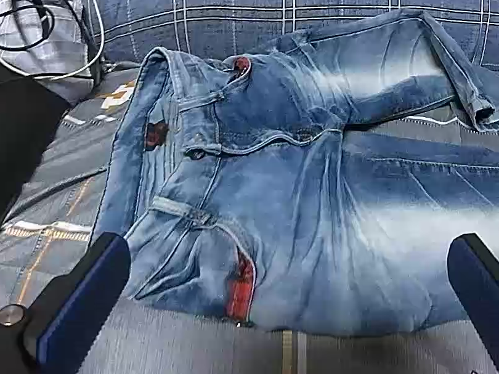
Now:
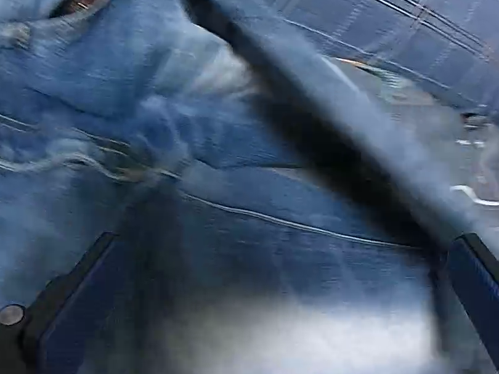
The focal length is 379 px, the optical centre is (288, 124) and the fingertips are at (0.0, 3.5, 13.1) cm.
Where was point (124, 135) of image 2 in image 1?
[300, 125]
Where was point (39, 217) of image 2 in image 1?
[258, 172]
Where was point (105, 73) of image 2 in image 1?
[271, 103]
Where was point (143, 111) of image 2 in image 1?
[306, 112]
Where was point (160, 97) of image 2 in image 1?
[311, 105]
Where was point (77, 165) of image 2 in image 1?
[279, 142]
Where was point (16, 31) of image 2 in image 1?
[216, 93]
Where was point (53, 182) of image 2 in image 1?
[265, 154]
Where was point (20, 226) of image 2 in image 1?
[248, 178]
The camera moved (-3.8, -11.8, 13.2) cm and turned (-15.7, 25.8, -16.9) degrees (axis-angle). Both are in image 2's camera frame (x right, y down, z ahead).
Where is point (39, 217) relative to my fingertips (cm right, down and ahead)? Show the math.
Match in image 1: (258, 172)
Lens distortion: too large to triangulate
Depth by eye ≈ 15.0 cm
Right of the camera ≈ -12.0 cm
Down from the camera ≈ 4.5 cm
Offset = (right, down, depth) − fingertips = (-12.0, 4.5, 15.0) − (0.0, 3.5, 13.1) = (-12.0, 1.0, 1.9) cm
If I closed now, would that point be between the fingertips? no
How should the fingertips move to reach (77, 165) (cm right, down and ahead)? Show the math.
Match in image 1: (279, 142)
Lens distortion: noticeable, but triangulation still works here
With the camera's turn undone = (279, 142) rotated by (15.7, -25.8, 16.9) degrees = (103, 0)
Disparity in y = 0 − 165 = -165 px
Pixels from centre = 0 − 124 = -124 px
Depth = (focal length × move down − pixels from centre × move ahead) / disparity = (379 × (-11.8) − (-124) × 13.2) / (-165) = (-4472.2 − (-1636.8)) / (-165) = -2835.4 / (-165) = 17.2 cm
Right of the camera ≈ -10.9 cm
Down from the camera ≈ 2.1 cm
Offset = (right, down, depth) − fingertips = (-10.9, 2.1, 17.2) − (0.0, 3.5, 13.1) = (-10.9, -1.4, 4.1) cm
If I closed now, would that point be between the fingertips? no
